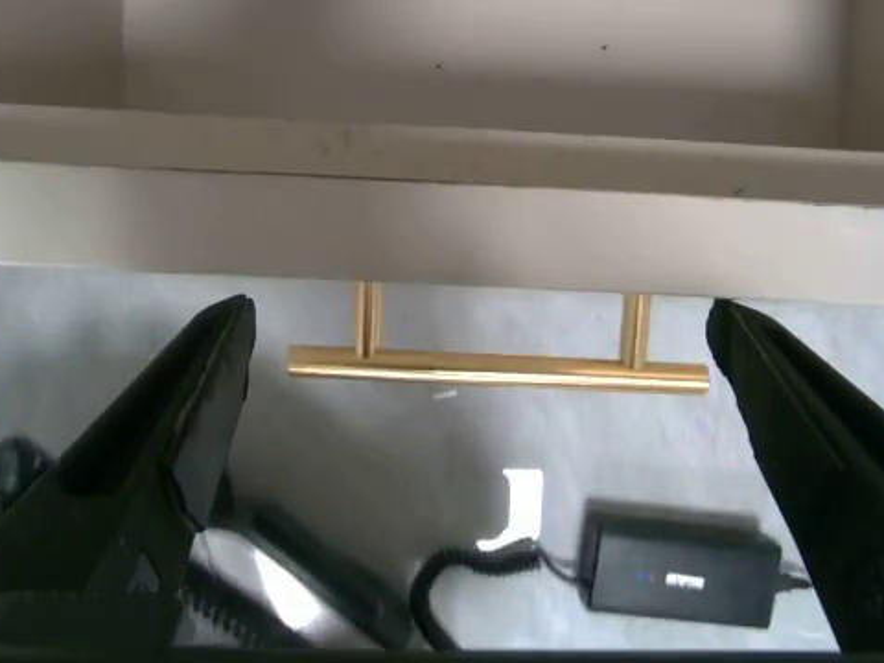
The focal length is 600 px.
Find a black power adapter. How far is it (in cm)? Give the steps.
Position in the image: (676, 564)
Opposite edges: (579, 552), (786, 575)
Apparent span = sqrt((786 - 579)^2 + (575 - 552)^2) = 208 px
Actual span: about 24.4 cm
Distance = focal length * actual span / apparent span = 600 * 24.4 / 208 = 70.4 cm
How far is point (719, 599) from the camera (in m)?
0.681
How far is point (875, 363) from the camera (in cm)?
57.2
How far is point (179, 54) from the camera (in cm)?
25.6
